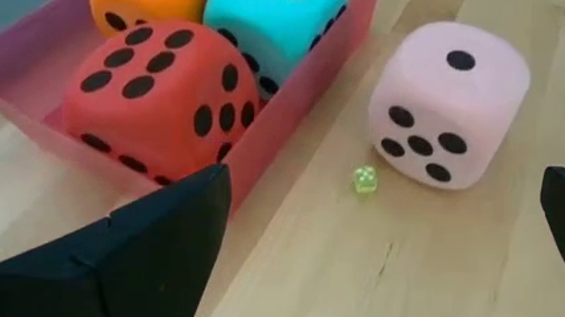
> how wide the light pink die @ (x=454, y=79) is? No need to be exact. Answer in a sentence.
A grasp on the light pink die @ (x=454, y=79) requires a jaw opening of about 8 centimeters.
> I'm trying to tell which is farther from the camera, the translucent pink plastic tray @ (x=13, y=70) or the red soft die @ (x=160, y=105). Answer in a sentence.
Checking the translucent pink plastic tray @ (x=13, y=70) against the red soft die @ (x=160, y=105), the farther from the camera turns out to be the translucent pink plastic tray.
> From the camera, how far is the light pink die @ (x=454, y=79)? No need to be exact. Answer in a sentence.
The distance between the lens and the light pink die @ (x=454, y=79) is 24 centimeters.
